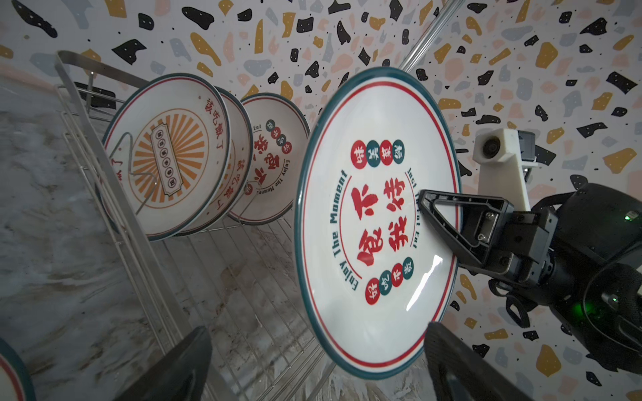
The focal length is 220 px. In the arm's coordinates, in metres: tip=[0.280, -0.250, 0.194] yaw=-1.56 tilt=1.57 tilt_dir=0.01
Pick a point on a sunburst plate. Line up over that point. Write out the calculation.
Sunburst plate: at (166, 156)
Where the gripper would land: below the image
Offset right in the image ≈ -0.151 m
Offset up in the image ≈ 0.194 m
Image right, in the arm's axes = (cos(yaw), sin(yaw)) = (cos(-1.56), sin(-1.56)) = (0.011, -1.000)
Image up, in the arm's axes = (-sin(yaw), cos(yaw)) = (1.000, 0.011)
Move = offset right × image right + offset up × image up = -0.151 × (0.011, -1.000) + 0.194 × (1.000, 0.011) = (0.192, 0.153) m
Target = tip + move = (0.280, -0.250) + (0.192, 0.153) = (0.472, -0.097) m
Distance to move = √(0.192² + 0.153²) = 0.246 m
Lined up to begin with (within 0.02 m)? 0.246 ≥ 0.02, so no
